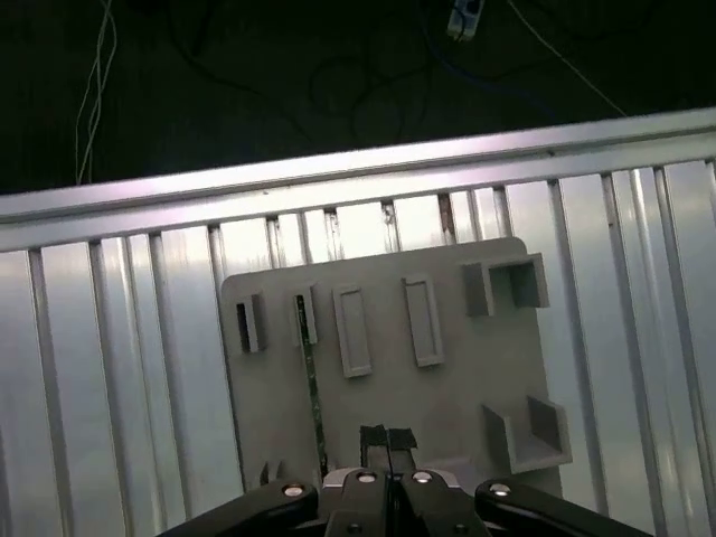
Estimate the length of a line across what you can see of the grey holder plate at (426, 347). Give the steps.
Actual span: about 20.9 cm
Opposite edges: (232, 394), (541, 351)
Span in the image = sqrt((541 - 232)^2 + (394 - 351)^2) = 312 px
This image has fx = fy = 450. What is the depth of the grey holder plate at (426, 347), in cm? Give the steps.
Depth = focal length * actual span / span in the image = 450 * 20.9 / 312 = 30.1 cm
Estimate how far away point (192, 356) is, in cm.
29.6
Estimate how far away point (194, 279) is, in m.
0.298
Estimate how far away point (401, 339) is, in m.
0.295
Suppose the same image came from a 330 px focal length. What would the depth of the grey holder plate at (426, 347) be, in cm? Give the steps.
Depth = focal length * actual span / span in the image = 330 * 20.9 / 312 = 22.1 cm
